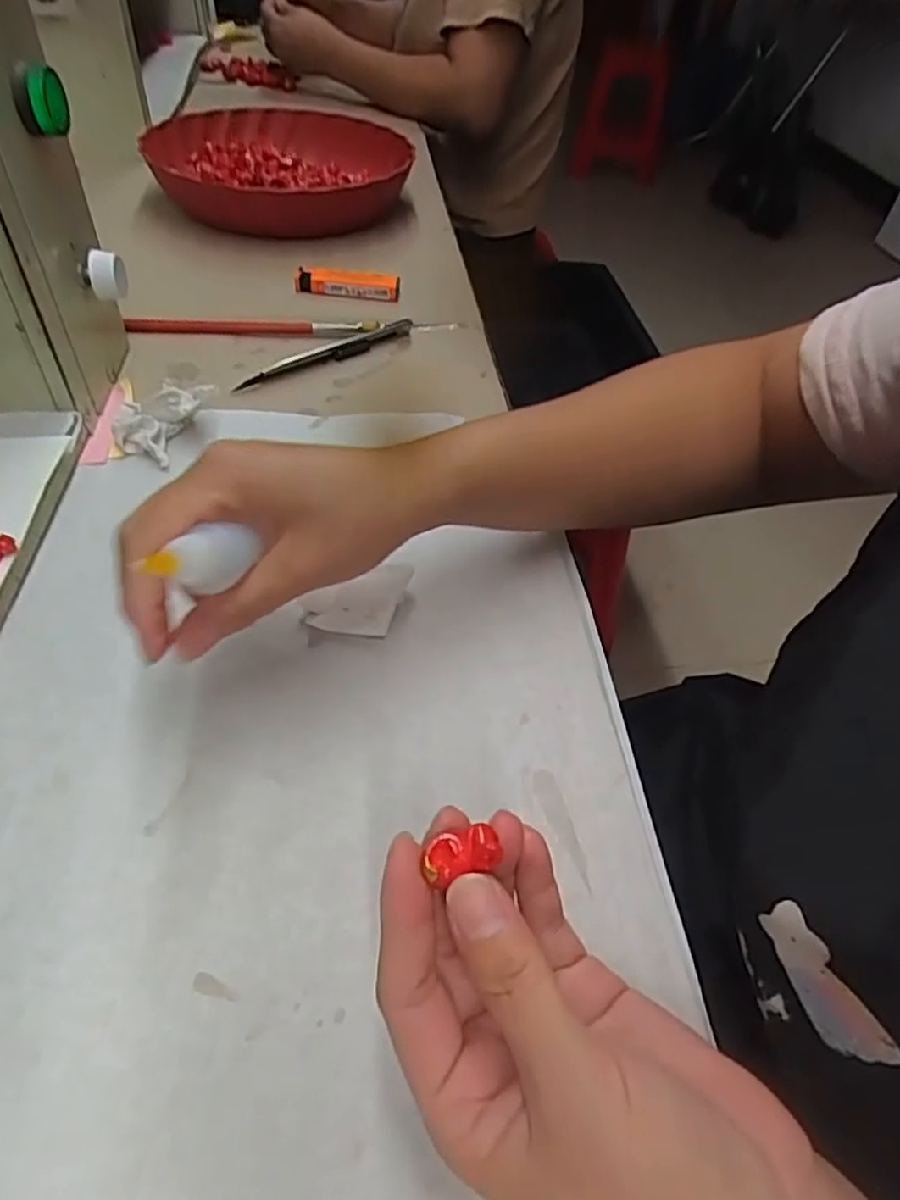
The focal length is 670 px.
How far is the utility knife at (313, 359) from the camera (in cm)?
45.8
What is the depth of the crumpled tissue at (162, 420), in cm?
38.1
